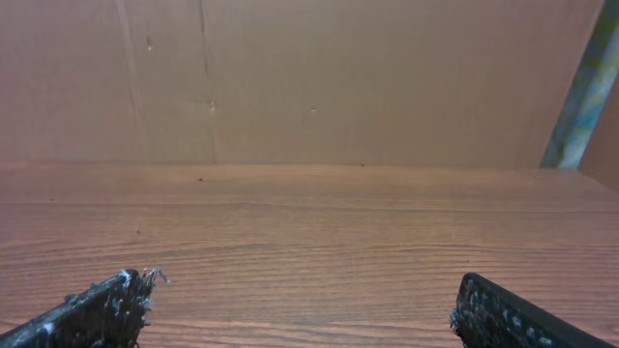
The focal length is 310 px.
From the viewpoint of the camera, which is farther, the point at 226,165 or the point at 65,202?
the point at 226,165

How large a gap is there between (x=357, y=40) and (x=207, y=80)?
0.279 m

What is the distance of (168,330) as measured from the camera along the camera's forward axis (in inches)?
11.43

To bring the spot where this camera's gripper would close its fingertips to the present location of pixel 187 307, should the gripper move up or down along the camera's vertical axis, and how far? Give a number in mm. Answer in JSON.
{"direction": "down", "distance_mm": 101}

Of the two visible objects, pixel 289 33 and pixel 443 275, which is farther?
pixel 289 33

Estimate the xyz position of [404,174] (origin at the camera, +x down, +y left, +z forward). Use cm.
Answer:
(0.4, -18.8, 60.2)

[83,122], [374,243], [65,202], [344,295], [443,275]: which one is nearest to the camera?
[344,295]

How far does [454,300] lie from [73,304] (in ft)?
1.136

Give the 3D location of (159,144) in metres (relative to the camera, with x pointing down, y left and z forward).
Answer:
(-0.056, 0.294, 0.624)

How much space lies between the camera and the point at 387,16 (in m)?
0.529

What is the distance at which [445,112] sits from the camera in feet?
1.960

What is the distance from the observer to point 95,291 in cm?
7.4

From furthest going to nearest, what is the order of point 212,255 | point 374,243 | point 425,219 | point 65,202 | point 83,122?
point 83,122
point 65,202
point 425,219
point 374,243
point 212,255

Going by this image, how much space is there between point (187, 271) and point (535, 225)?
0.479 meters

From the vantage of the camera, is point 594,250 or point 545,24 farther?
point 545,24

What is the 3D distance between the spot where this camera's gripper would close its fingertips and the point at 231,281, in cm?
27.9

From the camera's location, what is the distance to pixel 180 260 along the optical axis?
1.234 ft

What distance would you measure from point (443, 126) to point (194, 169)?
0.490 meters

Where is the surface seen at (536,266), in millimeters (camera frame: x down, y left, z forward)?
(113, -276, 373)

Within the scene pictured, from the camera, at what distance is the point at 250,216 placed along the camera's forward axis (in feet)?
1.528

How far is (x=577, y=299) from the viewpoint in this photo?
1.081 feet

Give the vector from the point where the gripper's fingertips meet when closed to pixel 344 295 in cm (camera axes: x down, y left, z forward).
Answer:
(9.5, -4.0, 23.7)

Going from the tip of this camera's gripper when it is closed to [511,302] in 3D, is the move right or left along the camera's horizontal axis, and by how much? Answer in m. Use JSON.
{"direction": "right", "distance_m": 0.049}

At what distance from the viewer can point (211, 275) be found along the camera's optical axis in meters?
0.354

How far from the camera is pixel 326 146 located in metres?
0.625

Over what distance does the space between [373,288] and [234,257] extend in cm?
16.8

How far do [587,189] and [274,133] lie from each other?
22.70 inches
